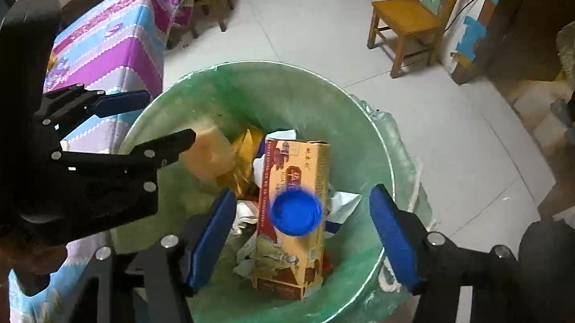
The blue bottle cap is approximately 3.8 centimetres in width.
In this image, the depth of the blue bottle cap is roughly 17.7 centimetres.
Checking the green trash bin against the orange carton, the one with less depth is the orange carton.
